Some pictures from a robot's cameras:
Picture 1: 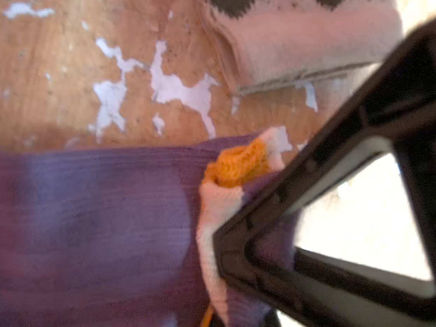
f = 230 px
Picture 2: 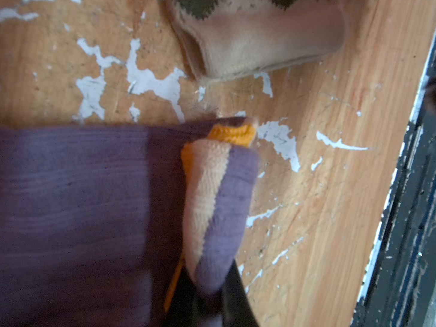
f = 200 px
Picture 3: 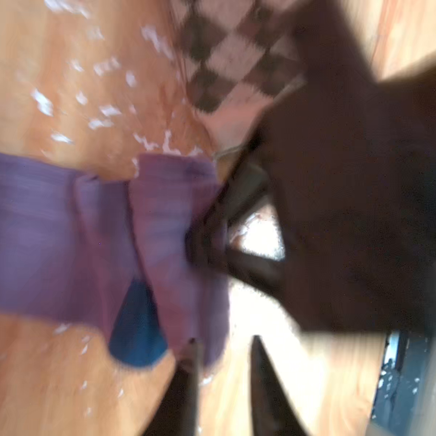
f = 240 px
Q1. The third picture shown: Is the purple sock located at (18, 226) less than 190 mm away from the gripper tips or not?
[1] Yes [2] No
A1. [1] Yes

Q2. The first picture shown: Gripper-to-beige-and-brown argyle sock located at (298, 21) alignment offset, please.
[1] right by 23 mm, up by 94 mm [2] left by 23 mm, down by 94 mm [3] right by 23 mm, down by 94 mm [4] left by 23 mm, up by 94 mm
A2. [1] right by 23 mm, up by 94 mm

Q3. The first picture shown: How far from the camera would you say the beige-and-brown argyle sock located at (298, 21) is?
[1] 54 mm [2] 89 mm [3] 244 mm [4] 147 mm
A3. [2] 89 mm

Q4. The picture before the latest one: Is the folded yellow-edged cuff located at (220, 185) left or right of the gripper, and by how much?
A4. right by 5 mm

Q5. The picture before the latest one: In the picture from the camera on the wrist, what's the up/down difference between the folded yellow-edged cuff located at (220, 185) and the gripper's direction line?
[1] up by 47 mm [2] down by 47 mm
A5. [1] up by 47 mm

